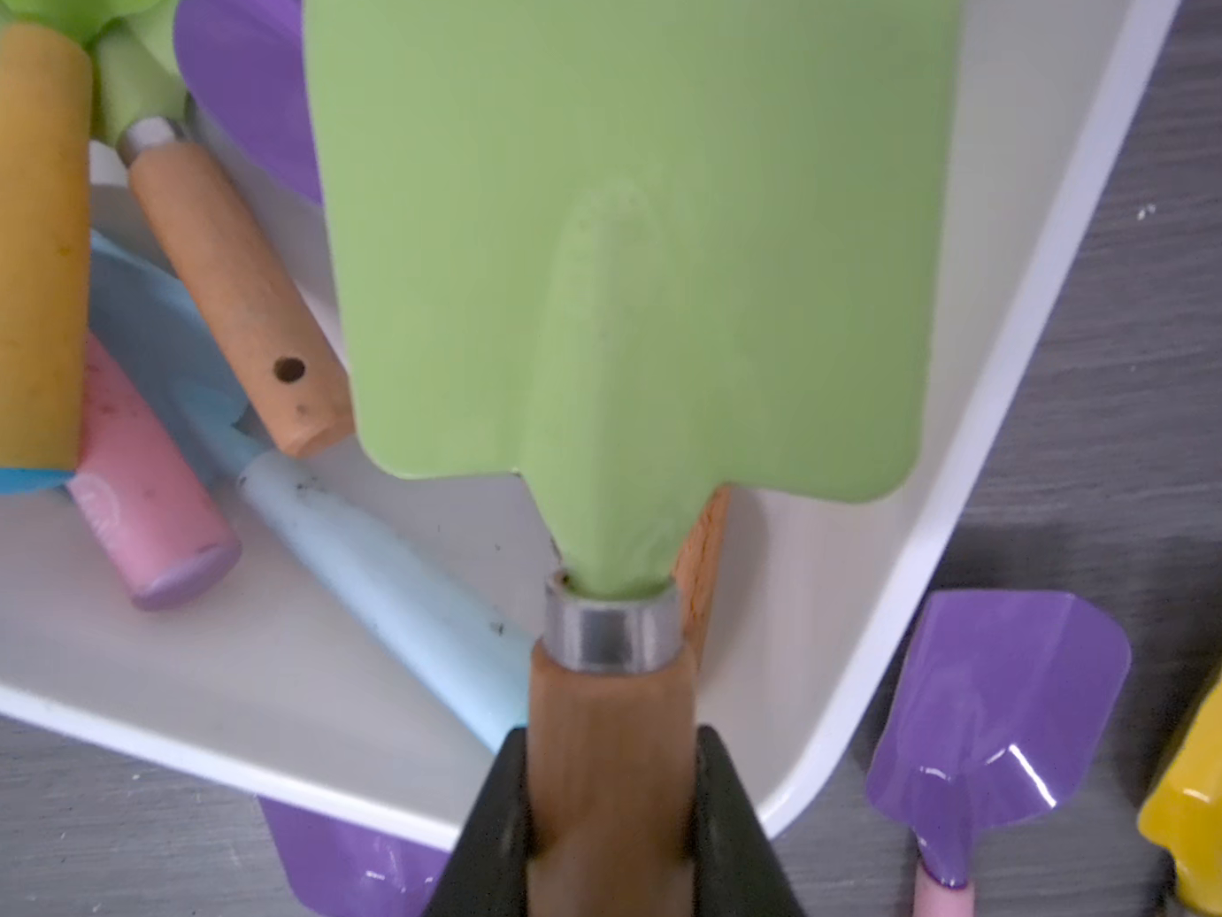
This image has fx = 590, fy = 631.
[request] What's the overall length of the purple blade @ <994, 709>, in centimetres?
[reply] 10.0 cm
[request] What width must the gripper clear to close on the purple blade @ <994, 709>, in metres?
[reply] 0.065 m
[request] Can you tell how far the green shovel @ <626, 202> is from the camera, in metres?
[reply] 0.070 m
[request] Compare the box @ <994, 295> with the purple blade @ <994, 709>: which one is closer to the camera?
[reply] the box
